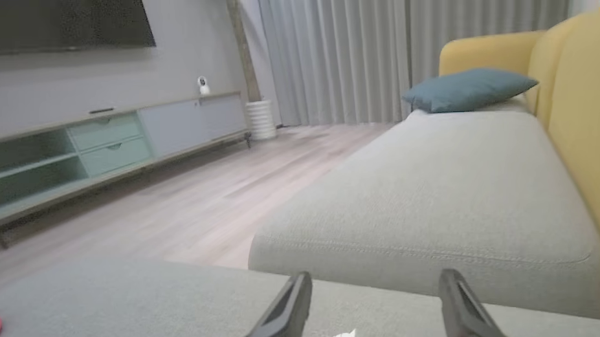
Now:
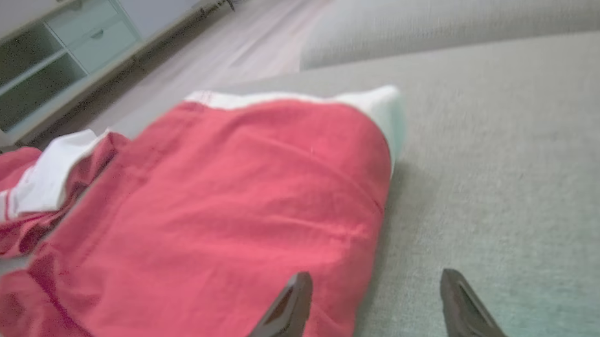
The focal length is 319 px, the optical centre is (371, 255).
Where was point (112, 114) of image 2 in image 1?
[98, 215]
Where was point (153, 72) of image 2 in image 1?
[157, 184]
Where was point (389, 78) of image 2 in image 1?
out of view
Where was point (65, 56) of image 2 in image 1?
[74, 158]
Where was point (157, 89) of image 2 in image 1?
[152, 202]
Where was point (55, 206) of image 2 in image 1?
out of view
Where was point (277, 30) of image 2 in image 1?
[279, 173]
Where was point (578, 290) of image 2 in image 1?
out of view
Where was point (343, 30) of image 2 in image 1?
[294, 226]
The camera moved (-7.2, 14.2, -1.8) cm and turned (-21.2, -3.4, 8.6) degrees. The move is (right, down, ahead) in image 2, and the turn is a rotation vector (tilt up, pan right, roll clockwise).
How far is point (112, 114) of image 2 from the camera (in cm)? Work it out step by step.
Same point in image 1: (98, 215)
Lens distortion: too large to triangulate
Depth ≈ 171.2 cm
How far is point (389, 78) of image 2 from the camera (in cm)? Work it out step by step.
Same point in image 1: out of view, so can't triangulate
Depth ≈ 28.0 cm
